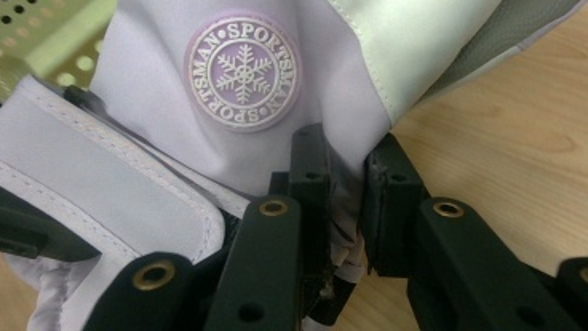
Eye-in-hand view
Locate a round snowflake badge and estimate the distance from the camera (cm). 243,71, 8.8 cm
